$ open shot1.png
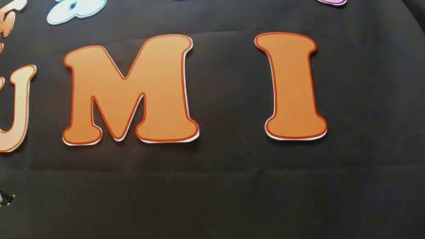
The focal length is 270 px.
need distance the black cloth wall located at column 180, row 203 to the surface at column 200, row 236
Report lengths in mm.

99 millimeters.

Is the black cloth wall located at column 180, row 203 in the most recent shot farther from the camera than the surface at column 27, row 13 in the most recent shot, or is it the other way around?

The surface at column 27, row 13 in the most recent shot.

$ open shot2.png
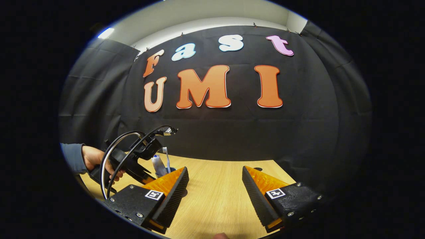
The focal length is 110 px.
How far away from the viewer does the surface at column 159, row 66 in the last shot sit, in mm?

708 millimeters.

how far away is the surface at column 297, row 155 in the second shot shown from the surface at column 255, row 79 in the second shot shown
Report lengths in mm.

551 millimeters.

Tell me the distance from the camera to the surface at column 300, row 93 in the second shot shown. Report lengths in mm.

412 millimeters.

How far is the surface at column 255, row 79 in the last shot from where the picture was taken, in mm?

491 millimeters.

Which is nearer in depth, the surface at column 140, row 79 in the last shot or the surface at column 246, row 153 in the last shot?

The surface at column 246, row 153 in the last shot.

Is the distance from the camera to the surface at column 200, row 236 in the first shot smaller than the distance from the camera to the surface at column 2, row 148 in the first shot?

Yes.

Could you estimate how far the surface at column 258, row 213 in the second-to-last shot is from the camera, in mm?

524 millimeters.

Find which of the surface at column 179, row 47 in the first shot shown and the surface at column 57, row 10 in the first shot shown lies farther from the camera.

The surface at column 57, row 10 in the first shot shown.

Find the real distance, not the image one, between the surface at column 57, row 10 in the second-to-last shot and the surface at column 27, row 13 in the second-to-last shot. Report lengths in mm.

155 millimeters.

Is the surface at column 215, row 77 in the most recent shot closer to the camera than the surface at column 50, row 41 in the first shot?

Yes.

